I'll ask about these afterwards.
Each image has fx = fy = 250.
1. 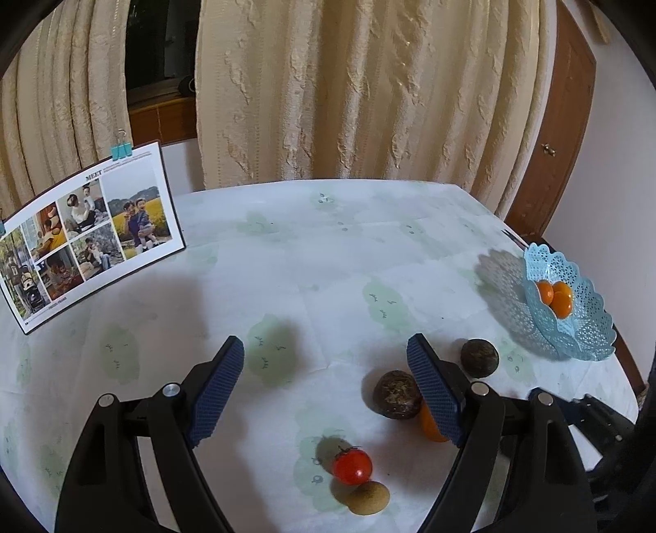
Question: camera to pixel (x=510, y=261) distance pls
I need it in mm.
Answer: 345

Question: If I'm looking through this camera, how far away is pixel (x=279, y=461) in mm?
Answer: 138

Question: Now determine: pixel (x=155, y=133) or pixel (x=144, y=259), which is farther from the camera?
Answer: pixel (x=155, y=133)

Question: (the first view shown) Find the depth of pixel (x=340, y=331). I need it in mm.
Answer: 228

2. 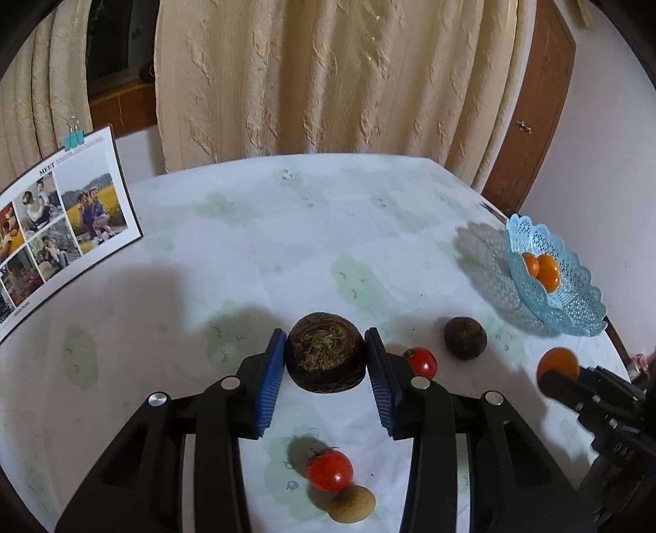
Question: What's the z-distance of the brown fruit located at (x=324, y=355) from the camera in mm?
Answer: 107

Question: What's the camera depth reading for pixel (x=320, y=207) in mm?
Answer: 315

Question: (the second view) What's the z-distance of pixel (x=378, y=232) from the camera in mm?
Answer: 295

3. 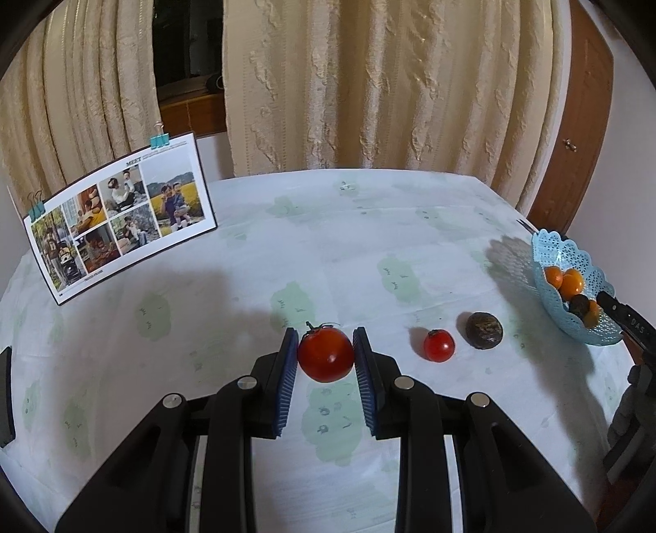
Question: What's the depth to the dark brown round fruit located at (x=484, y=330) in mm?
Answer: 203

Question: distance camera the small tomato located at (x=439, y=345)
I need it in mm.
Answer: 194

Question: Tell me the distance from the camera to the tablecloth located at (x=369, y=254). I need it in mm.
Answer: 304

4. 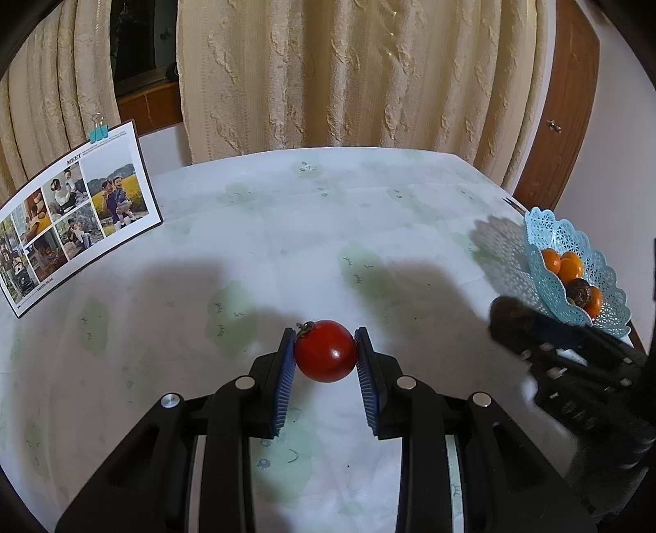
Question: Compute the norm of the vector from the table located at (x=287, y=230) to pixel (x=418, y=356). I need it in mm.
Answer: 180

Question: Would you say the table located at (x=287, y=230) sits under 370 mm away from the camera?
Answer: Yes.

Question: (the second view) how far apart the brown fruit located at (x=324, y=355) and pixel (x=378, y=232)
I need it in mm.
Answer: 215

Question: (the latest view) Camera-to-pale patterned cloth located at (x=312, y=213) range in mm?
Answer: 288

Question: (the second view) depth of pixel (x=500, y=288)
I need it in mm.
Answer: 258

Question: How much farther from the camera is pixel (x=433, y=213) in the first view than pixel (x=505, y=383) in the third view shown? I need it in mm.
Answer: 235

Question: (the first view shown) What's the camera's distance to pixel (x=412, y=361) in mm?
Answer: 107

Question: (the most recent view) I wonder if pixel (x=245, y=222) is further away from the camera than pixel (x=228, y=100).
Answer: No.

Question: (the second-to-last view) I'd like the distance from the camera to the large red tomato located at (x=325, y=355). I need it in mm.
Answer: 116

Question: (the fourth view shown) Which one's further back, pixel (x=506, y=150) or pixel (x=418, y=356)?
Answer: pixel (x=506, y=150)

